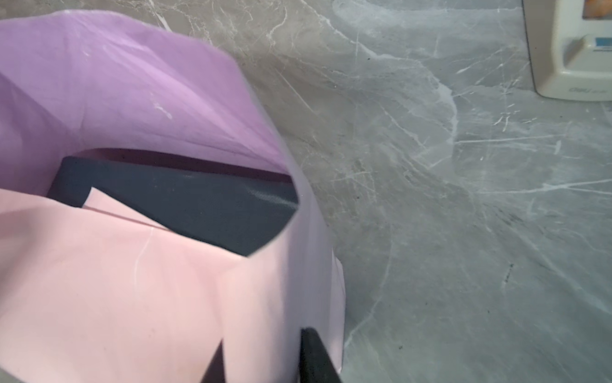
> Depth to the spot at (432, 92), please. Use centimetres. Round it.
about 27cm
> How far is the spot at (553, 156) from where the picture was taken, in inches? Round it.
about 10in
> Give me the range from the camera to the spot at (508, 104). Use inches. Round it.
about 10in
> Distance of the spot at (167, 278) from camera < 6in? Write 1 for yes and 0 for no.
1
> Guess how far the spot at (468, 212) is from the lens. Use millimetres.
about 237mm
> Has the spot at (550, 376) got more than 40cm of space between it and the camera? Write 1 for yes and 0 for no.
0
